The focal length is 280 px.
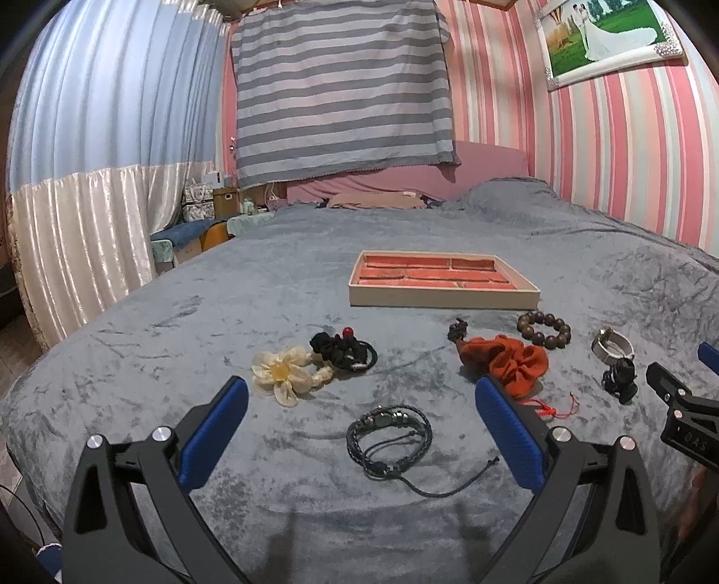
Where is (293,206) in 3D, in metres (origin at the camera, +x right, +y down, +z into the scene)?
(-0.470, -0.617, 1.839)

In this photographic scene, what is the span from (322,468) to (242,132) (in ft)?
7.912

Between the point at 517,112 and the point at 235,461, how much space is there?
2.773m

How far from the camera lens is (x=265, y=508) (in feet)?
0.460

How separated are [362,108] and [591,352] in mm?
2109

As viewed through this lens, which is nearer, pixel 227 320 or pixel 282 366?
pixel 282 366

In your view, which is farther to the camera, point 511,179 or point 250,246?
point 511,179

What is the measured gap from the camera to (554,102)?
1.261 metres

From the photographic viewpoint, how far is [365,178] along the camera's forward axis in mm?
1976

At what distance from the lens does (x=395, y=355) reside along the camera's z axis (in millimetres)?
321

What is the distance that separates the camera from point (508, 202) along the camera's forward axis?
52.47 inches

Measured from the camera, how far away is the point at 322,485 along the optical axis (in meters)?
0.164

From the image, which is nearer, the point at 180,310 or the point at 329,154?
the point at 180,310

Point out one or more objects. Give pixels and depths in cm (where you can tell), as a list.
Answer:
- tray [443, 287]
- grey blanket [224, 287]: 53.3 cm
- black cord bracelet [388, 438]

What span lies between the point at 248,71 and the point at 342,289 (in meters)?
2.357

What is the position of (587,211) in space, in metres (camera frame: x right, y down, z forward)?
(1.249, -0.460, 1.094)

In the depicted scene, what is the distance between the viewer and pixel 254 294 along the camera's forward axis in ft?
1.645

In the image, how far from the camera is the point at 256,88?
168.5 centimetres
